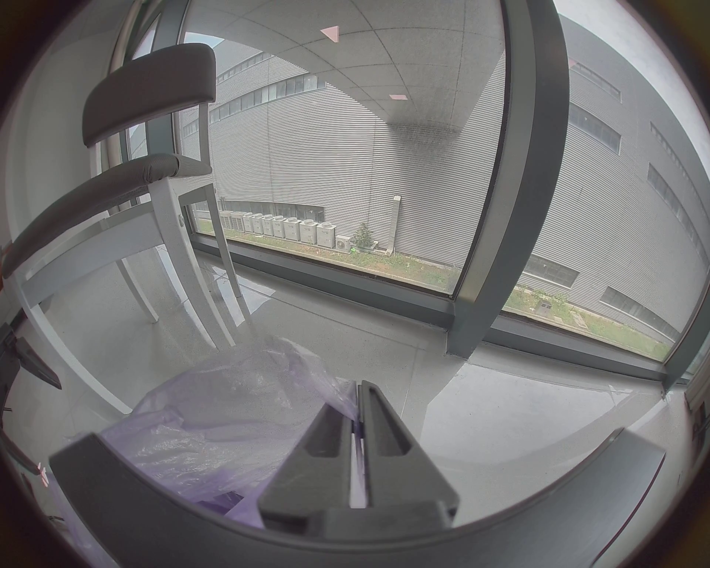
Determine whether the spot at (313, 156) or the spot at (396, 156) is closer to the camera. The spot at (396, 156).
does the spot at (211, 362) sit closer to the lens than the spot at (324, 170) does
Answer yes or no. Yes.
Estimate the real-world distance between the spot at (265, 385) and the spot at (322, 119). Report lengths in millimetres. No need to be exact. 674 millimeters.
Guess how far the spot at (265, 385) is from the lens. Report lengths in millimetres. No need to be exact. 357 millimeters.
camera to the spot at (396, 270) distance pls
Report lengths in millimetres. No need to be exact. 579 millimeters.
